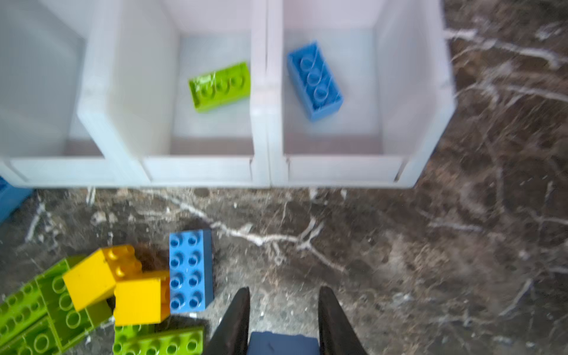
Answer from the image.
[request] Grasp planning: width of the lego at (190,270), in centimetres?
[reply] 3.6 centimetres
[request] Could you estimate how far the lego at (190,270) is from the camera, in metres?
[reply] 0.179 metres
